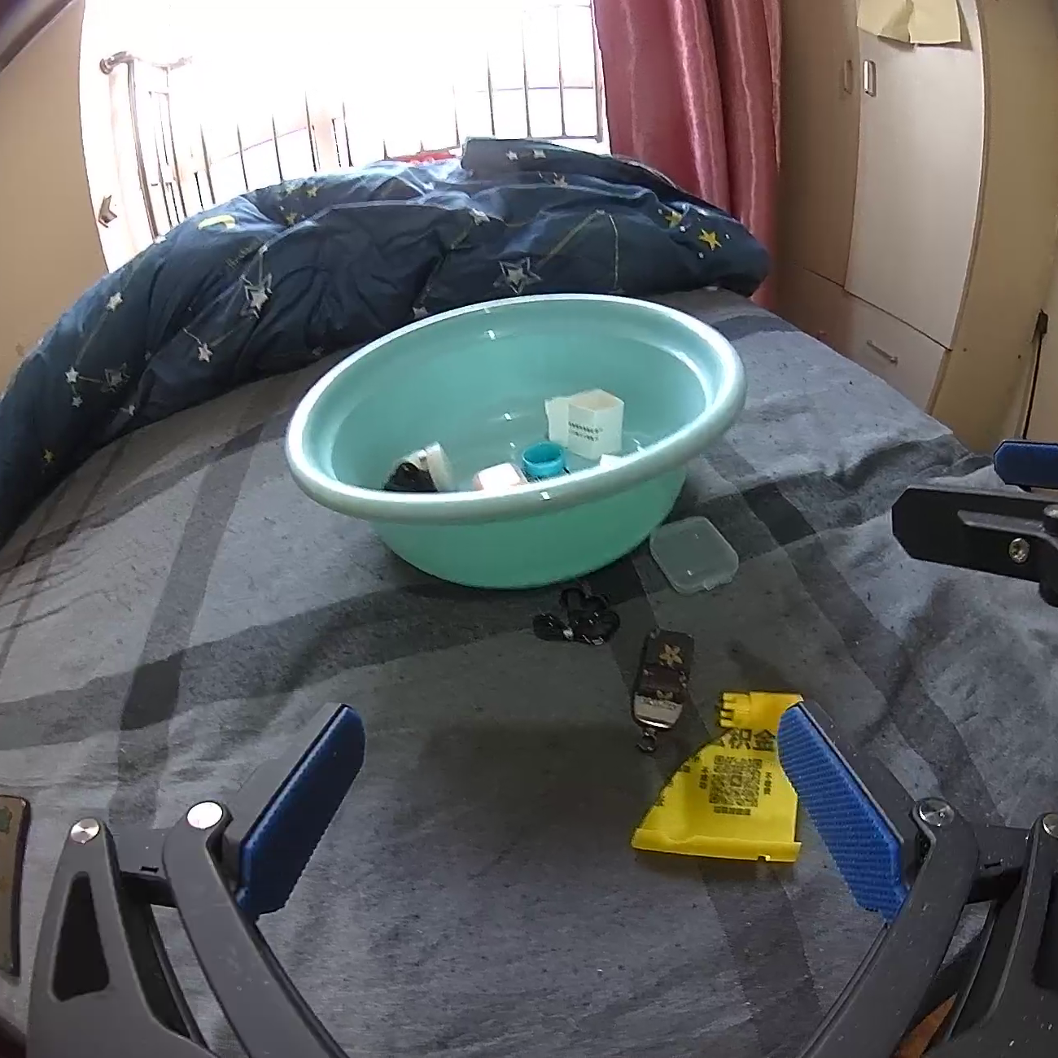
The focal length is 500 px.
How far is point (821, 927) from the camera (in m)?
0.134
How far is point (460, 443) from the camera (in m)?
0.374
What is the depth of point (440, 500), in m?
0.185
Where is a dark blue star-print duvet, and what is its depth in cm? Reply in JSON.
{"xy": [381, 253], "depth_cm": 51.7}
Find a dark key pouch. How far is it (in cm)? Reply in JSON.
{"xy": [662, 680], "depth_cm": 21.5}
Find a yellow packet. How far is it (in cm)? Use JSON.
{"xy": [731, 790], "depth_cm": 18.1}
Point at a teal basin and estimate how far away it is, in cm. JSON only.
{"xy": [706, 359], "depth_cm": 28.2}
